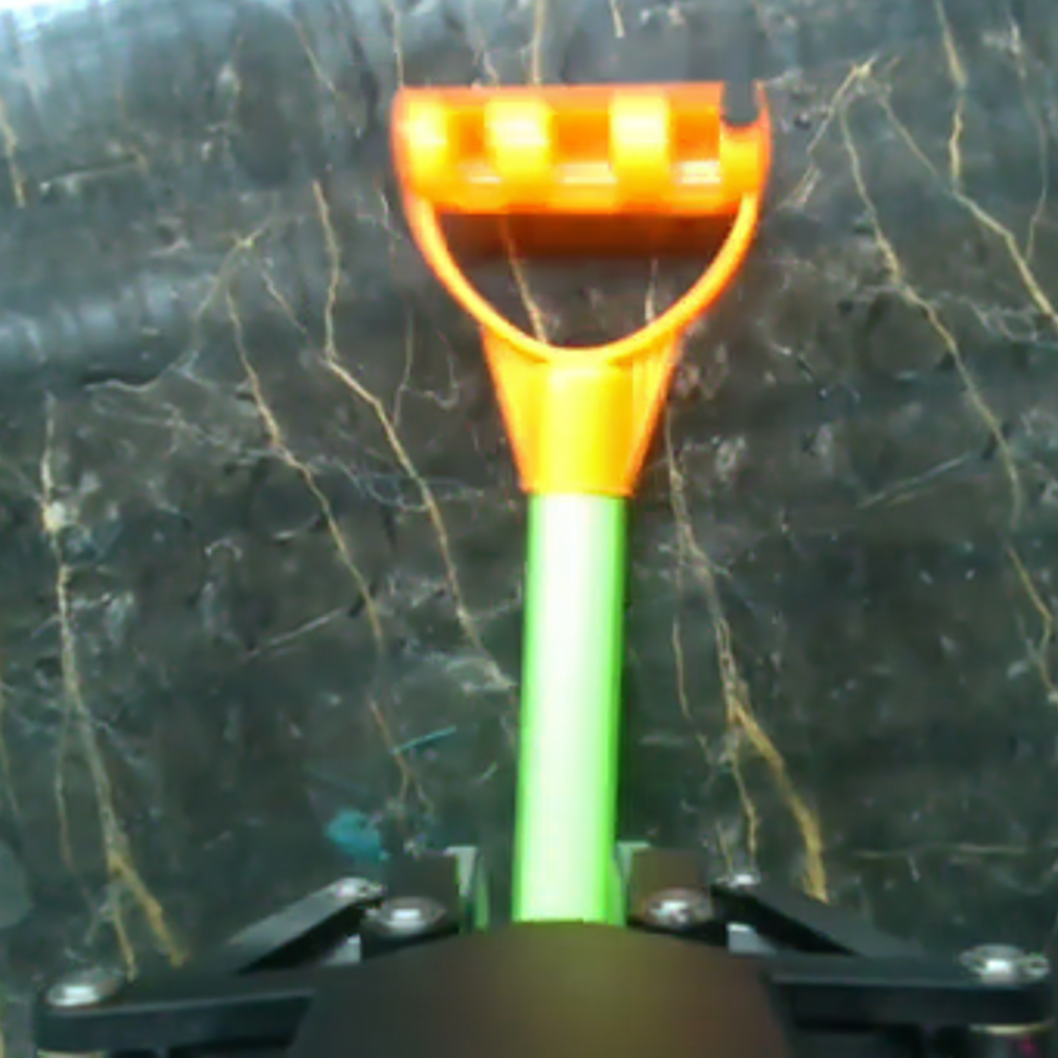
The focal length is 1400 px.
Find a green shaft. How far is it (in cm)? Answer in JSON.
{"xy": [575, 566], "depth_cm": 29.7}
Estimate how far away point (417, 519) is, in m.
0.322
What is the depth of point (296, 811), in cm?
32.2
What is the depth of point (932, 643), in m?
0.310
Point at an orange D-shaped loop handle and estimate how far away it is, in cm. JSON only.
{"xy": [591, 153], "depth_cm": 30.7}
